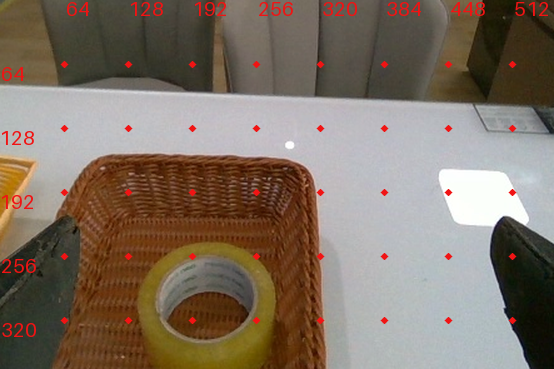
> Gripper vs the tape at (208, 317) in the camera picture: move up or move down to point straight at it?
down
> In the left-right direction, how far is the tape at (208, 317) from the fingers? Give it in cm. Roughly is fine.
4 to the left
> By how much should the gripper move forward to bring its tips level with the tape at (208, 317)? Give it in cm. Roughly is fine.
23
